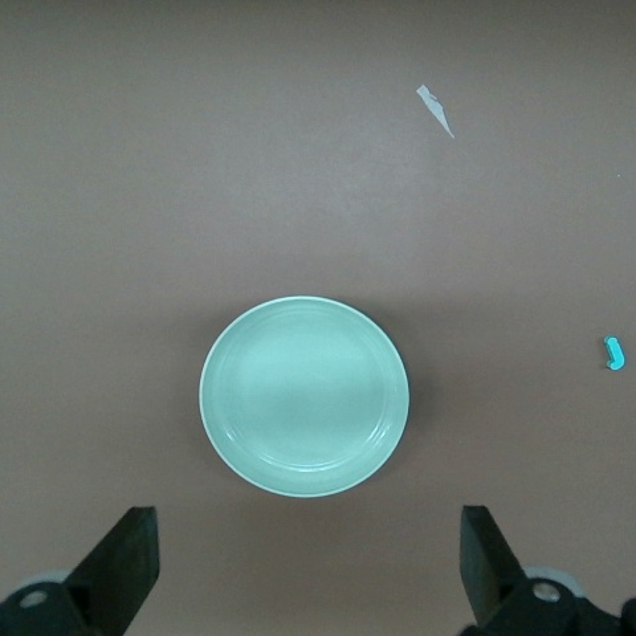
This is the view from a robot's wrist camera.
sideways move needed to align with the green plate at (305, 391)?
Answer:
1.1 inches left.
Going 6 inches along the direction the fingers point: short of the green plate at (305, 391) still?
Answer:
Yes.
